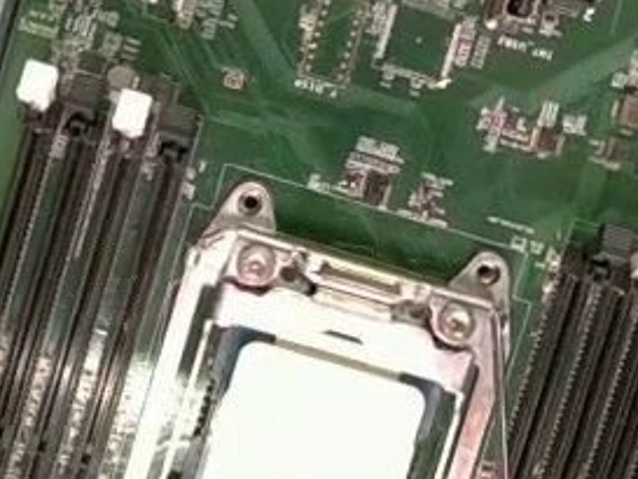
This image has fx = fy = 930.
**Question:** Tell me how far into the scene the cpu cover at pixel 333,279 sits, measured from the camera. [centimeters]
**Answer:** about 20.6 cm

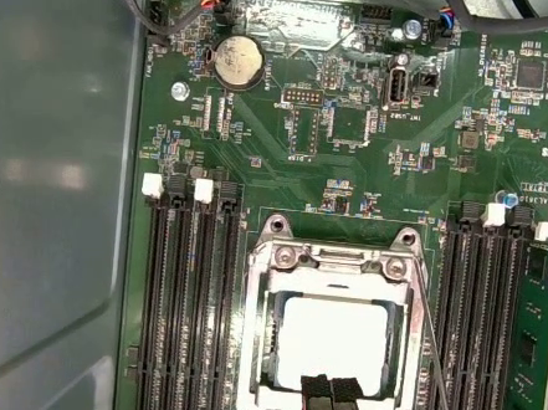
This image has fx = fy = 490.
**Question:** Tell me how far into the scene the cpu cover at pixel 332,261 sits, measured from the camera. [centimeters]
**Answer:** about 20.3 cm

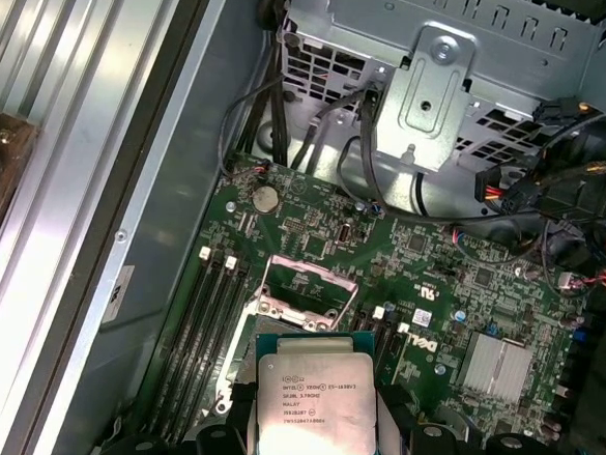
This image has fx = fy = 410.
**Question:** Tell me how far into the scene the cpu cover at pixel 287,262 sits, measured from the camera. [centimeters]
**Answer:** about 31.7 cm

